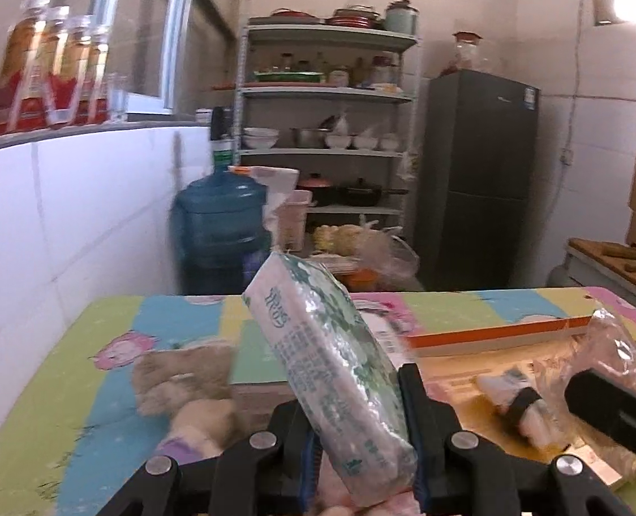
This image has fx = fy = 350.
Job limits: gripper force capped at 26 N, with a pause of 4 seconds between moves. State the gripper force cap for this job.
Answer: The gripper force is capped at 26 N.
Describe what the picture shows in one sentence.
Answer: A black gripper holds a white and green plastic-wrapped packet above a colourful table, with a shelf of dishes, a blue water bottle and a dark fridge behind.
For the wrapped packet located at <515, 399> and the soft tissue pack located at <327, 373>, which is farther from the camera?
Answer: the wrapped packet
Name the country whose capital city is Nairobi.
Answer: Nairobi is the capital of Kenya.
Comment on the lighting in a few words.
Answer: Indoor, fairly dim, bright top-right corner.
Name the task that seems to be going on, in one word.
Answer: Grasping
